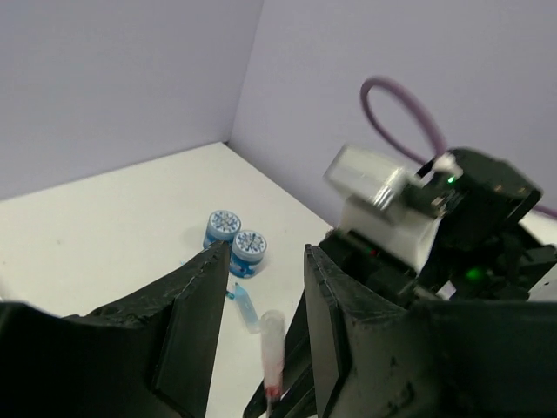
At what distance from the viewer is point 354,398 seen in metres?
0.063

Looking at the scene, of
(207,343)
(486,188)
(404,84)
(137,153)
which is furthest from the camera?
(137,153)

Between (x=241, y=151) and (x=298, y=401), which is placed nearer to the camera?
(x=298, y=401)

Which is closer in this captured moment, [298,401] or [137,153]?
[298,401]

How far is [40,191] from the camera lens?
2.192 feet

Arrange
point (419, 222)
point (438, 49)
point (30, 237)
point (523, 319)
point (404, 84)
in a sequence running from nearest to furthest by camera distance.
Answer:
point (523, 319) → point (419, 222) → point (30, 237) → point (438, 49) → point (404, 84)

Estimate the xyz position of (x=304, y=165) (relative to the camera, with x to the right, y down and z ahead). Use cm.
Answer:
(6.8, -12.5, 91.1)

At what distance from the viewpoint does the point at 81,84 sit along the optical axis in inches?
23.81

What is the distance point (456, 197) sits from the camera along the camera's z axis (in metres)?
0.229

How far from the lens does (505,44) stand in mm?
566

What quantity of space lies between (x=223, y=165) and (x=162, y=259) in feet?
1.197

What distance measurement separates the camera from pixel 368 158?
181 mm

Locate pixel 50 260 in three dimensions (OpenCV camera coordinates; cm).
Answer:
(-37.9, 8.1, 56.4)

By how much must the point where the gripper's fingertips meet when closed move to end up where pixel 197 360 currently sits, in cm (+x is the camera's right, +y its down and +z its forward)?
(-1.7, 2.6, -5.2)

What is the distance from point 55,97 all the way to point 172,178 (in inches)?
11.70

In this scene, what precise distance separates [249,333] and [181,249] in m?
0.214

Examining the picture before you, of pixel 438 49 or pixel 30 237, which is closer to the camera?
pixel 30 237

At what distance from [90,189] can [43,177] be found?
0.087 m

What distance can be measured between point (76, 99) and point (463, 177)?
0.652 m

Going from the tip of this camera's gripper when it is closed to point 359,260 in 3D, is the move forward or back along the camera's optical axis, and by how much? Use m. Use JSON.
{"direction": "forward", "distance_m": 0.058}

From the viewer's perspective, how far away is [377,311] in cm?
7.5

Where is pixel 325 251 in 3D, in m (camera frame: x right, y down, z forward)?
(0.029, 0.024, 0.208)

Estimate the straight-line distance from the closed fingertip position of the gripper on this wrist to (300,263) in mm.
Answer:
600

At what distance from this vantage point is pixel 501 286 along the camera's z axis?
273 mm

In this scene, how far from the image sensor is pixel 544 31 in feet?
1.747

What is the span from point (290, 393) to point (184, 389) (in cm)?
13.3

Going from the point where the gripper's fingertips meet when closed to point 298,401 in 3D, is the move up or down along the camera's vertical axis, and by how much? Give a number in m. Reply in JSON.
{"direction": "down", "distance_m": 0.093}
